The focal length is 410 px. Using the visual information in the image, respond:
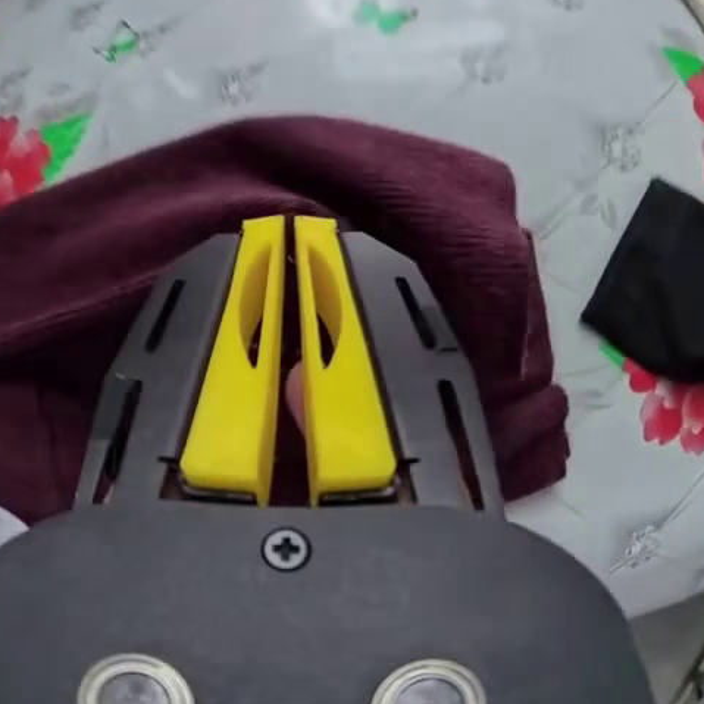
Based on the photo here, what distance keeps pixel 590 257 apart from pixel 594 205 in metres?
0.05

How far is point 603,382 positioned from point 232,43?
1.622 ft

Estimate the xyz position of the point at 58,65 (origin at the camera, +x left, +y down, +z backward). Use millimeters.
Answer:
(385, -360, -352)

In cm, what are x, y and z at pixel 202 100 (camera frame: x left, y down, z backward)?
(14.9, -25.2, -34.3)

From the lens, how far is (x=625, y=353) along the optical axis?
33.4 cm

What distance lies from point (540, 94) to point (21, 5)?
79.4 cm

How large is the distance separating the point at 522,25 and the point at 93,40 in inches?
20.82

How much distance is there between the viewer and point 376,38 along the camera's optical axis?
1.076 feet

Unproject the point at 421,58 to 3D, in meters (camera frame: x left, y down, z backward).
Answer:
(-0.080, -0.273, -0.327)

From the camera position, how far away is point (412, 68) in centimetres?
32.9

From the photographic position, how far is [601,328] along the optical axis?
1.088 ft

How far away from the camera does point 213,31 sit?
1.105 feet

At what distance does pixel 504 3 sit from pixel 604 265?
0.933ft

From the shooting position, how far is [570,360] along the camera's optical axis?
0.34 m

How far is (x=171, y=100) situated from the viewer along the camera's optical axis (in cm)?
34.5

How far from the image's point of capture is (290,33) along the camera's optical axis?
1.090 feet

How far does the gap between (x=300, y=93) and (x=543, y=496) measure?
431 mm

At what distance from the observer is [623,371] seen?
1.101 feet
